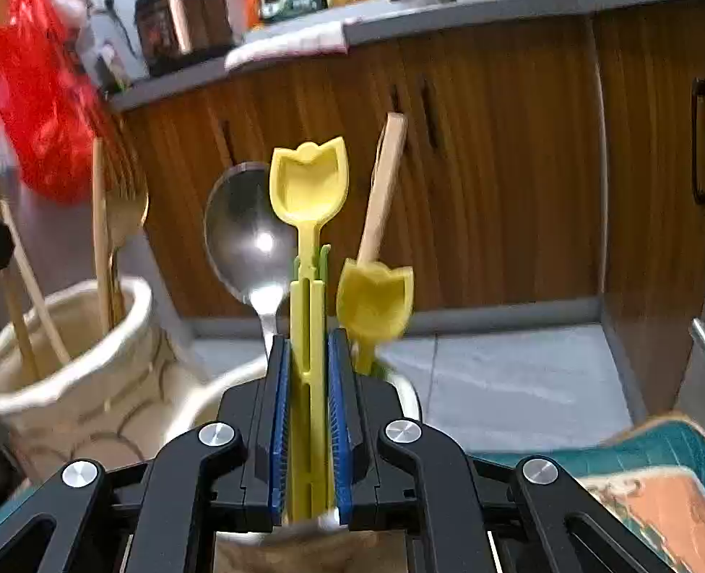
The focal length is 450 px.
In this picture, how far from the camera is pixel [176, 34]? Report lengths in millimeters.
944
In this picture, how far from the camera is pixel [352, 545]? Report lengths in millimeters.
106
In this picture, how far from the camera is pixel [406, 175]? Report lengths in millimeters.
940
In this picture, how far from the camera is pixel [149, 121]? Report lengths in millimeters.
991
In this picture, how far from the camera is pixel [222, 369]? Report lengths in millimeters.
1222
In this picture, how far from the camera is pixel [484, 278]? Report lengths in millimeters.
1034
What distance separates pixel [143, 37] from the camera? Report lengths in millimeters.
949
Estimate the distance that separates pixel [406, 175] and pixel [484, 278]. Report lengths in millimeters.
311
